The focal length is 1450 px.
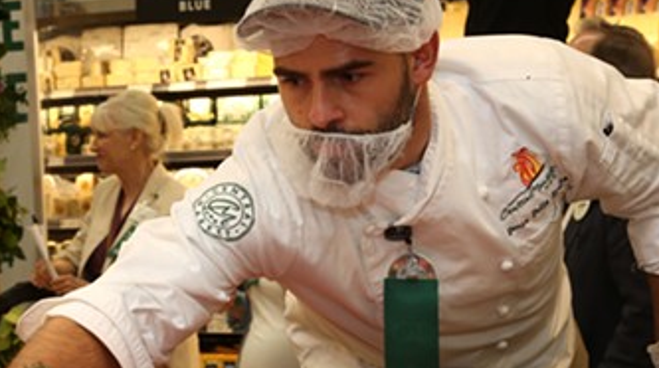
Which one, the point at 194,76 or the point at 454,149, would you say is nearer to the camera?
the point at 454,149

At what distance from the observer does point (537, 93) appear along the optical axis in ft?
8.73

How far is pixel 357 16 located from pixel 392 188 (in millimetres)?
362

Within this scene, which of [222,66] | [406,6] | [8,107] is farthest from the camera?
[222,66]

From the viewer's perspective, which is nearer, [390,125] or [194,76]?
[390,125]

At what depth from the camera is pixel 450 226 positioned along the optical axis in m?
2.58

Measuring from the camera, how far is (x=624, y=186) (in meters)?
2.80

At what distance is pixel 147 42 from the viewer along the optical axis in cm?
699

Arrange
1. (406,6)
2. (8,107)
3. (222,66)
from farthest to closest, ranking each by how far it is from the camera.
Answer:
(222,66)
(8,107)
(406,6)

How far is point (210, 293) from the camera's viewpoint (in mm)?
2395

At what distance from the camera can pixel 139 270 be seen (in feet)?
7.68

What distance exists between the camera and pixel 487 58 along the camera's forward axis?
109 inches

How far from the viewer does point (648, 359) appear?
3488 millimetres

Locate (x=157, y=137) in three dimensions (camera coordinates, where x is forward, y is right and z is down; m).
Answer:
(5.93, -0.71, -0.19)

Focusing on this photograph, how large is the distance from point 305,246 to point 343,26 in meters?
0.42

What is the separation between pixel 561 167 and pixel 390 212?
1.20ft

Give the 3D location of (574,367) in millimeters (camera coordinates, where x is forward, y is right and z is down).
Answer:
(3000, 501, 374)

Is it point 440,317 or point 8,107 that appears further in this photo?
point 8,107

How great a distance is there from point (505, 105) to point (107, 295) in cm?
85

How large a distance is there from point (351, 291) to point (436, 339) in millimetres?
212

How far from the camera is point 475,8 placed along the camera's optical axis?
4083 mm

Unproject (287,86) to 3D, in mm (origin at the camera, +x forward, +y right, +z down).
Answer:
(2461, -71, -167)

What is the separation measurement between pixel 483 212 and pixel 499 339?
1.03 ft
